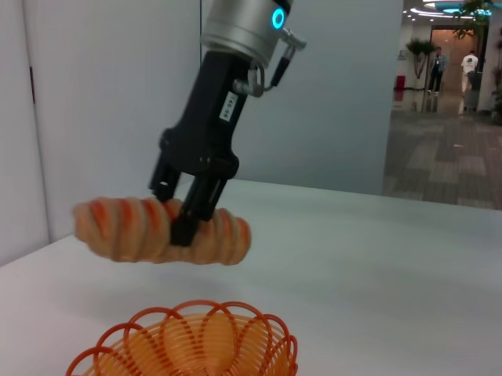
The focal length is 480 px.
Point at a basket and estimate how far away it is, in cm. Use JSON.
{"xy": [218, 341], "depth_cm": 35.4}
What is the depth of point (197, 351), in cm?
34.7
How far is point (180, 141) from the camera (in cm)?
32.5
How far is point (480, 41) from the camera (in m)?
3.594
